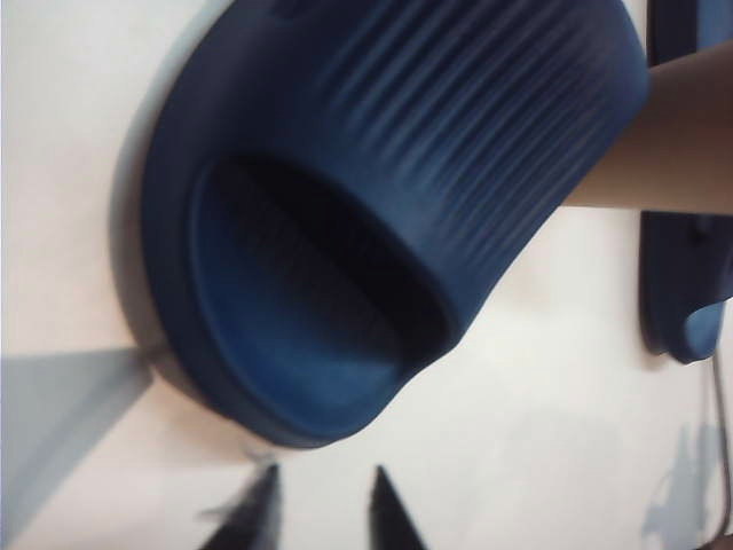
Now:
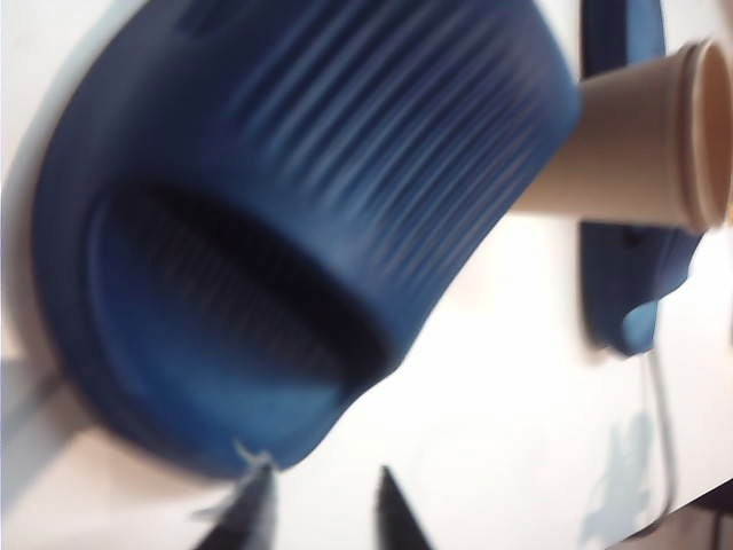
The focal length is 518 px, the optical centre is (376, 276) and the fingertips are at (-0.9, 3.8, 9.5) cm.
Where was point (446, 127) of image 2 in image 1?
[518, 100]
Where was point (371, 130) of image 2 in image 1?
[446, 102]
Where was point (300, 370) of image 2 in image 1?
[363, 343]
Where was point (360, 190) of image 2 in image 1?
[432, 162]
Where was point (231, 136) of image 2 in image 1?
[320, 110]
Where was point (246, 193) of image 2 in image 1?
[330, 163]
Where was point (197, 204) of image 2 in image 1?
[284, 176]
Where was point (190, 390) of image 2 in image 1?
[266, 352]
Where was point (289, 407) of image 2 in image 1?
[350, 378]
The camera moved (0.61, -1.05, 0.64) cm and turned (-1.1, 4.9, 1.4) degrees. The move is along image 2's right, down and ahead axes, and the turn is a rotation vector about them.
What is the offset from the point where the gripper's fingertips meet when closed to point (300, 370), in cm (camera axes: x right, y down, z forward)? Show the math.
In image 1: (363, 343)
Lens distortion: small
With the camera's turn undone = (363, 343) rotated by (1.1, -4.9, -1.4) degrees = (320, 334)
Shift in y = 334 - 370 = -36 px
Pixels from centre = 334 - 276 = 58 px
Depth = (focal length × move down - pixels from centre × move ahead) / shift = (518 × (-1.05) - 58 × 0.64) / (-36) = (-543.9 - 37.12) / (-36) = -581.02 / (-36) = 16.1 cm
Right of the camera = (x - centre x) × depth / focal length = (300 - 376) × 16.1 / 518 = -2.4 cm
Down from the camera = (y - centre y) × depth / focal length = (370 - 276) × 16.1 / 518 = 2.9 cm
Offset = (right, down, depth) - fingertips = (-2.4, 2.9, 16.1) - (-0.9, 3.8, 9.5) = (-1.5, -0.9, 6.6) cm
Would closing now pinch that exact spot? no
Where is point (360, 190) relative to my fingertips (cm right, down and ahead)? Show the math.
In image 1: (432, 162)
Lens distortion: small
With the camera's turn undone = (432, 162) rotated by (1.1, -4.9, -1.4) degrees = (385, 151)
Shift in y = 151 - 190 = -39 px
Pixels from centre = 151 - 276 = -125 px
Depth = (focal length × move down - pixels from centre × move ahead) / shift = (518 × (-1.05) - (-125) × 0.64) / (-39) = (-543.9 - (-80)) / (-39) = -463.9 / (-39) = 11.9 cm
Right of the camera = (x - centre x) × depth / focal length = (360 - 376) × 11.9 / 518 = -0.4 cm
Down from the camera = (y - centre y) × depth / focal length = (190 - 276) × 11.9 / 518 = -2.0 cm
Offset = (right, down, depth) - fingertips = (-0.4, -2.0, 11.9) - (-0.9, 3.8, 9.5) = (0.5, -5.8, 2.4) cm
Would closing now pinch that exact spot? no
